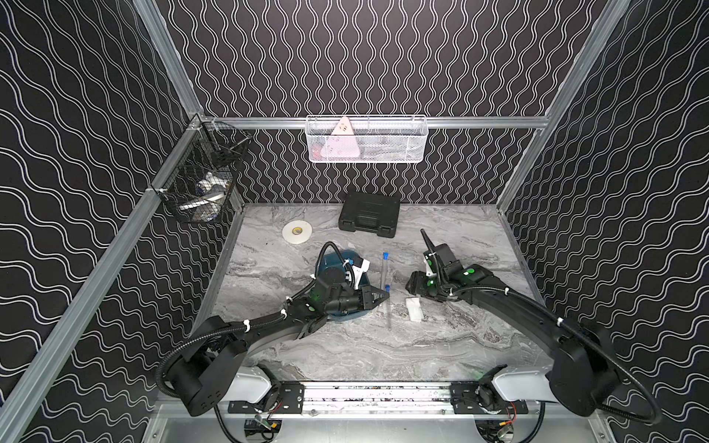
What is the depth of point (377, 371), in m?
0.81
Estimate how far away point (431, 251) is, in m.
0.67
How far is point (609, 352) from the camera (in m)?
0.43
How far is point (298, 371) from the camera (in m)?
0.81
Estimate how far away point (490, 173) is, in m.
1.14
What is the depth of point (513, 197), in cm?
119.3
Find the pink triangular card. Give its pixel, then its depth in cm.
(342, 143), 88.0 cm
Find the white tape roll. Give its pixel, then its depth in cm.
(296, 232), 113.5 cm
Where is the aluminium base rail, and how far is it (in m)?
(420, 394), 0.772 m
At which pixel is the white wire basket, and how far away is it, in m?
(331, 138), 0.924 m
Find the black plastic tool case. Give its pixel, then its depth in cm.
(379, 214), 113.1 cm
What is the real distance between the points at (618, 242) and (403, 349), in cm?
63.1
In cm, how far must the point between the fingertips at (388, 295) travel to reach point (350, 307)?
12.8
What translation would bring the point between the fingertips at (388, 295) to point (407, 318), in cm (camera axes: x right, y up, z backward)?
7.8, -10.1, -11.9
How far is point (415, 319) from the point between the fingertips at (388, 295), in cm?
19.1
